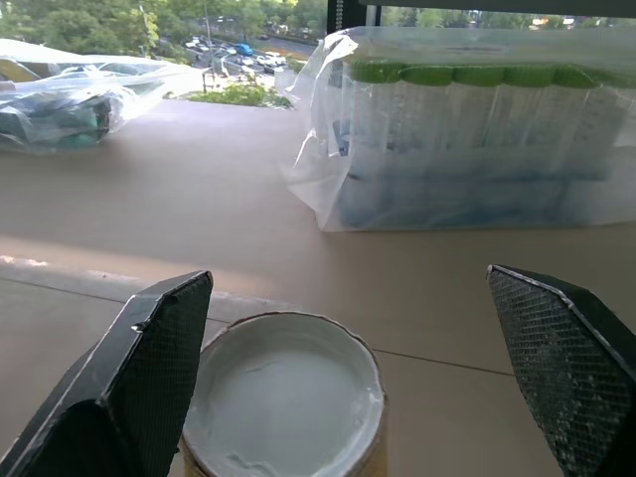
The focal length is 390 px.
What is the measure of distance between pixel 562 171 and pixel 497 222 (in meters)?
0.057

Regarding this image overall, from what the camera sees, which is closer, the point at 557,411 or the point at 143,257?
the point at 557,411

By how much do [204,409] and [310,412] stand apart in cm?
2.5

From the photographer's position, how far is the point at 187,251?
0.277 m

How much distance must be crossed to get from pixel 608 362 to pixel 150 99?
1.613 ft

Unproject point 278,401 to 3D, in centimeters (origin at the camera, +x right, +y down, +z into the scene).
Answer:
(-0.8, 3.9, 9.4)

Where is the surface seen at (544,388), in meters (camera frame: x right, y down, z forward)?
(0.045, 0.029, 0.075)

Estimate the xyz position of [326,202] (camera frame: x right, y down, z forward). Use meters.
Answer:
(0.010, -0.027, 0.300)

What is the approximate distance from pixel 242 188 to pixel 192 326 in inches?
10.92

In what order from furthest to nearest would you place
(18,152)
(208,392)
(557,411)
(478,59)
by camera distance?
(18,152) > (478,59) > (208,392) > (557,411)

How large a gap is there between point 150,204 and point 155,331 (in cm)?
29.1

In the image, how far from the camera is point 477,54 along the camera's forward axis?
0.805ft

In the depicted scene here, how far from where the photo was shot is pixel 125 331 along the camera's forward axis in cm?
6.5

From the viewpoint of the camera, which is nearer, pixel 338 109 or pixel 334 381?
pixel 334 381

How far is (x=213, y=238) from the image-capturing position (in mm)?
290

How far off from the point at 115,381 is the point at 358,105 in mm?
241

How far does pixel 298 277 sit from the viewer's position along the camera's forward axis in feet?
0.836

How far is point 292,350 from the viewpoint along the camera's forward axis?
4.04 inches

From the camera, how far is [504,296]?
0.093m

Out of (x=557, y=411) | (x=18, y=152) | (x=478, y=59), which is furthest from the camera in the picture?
(x=18, y=152)

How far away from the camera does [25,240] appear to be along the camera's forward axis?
287mm

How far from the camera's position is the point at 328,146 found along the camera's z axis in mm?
288

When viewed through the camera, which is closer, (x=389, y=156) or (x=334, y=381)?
(x=334, y=381)
